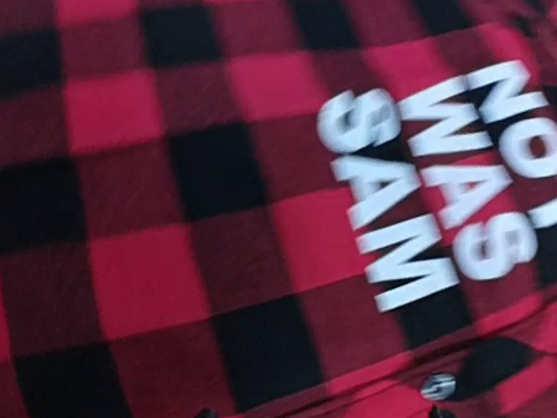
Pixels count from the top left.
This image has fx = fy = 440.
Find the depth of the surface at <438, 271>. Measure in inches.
7.4 in.
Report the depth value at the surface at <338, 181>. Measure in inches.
7.5 in.
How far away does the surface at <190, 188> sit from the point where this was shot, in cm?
17.7 cm.
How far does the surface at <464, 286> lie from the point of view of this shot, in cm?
18.7 cm.
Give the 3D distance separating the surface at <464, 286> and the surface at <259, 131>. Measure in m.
0.116 m.
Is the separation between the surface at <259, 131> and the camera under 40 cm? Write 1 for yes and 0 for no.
1
